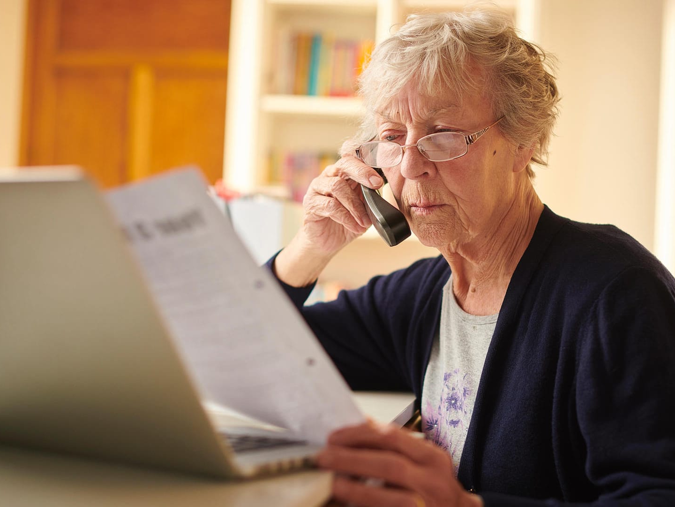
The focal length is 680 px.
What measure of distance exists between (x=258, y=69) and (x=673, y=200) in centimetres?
151

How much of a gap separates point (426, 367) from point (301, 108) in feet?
5.17

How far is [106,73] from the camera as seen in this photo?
3.24 meters

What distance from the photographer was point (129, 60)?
3187 millimetres

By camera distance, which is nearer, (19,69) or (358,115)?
(358,115)

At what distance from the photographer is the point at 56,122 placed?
10.8 ft

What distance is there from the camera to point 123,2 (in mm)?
3183

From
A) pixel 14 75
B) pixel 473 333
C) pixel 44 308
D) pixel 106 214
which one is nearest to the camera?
pixel 106 214

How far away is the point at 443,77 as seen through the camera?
100 cm

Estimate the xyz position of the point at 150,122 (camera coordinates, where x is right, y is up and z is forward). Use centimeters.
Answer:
(-87, 61, 320)

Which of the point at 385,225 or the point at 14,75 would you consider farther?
the point at 14,75

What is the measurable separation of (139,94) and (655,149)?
226cm

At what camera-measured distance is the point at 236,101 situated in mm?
2511

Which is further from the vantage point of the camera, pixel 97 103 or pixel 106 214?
pixel 97 103

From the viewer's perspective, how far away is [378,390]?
4.04 ft

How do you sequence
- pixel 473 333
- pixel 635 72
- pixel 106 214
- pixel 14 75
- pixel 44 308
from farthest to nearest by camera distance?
pixel 14 75, pixel 635 72, pixel 473 333, pixel 44 308, pixel 106 214

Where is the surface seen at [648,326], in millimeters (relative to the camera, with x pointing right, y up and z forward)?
(332, -78, 708)

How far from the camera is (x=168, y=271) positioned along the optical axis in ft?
1.48

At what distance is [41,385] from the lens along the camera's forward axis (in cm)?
53

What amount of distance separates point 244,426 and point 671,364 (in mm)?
435

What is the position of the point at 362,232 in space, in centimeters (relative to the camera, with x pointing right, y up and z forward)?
(4, 4, 115)

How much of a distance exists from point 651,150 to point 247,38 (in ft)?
5.18

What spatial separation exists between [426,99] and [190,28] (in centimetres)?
242
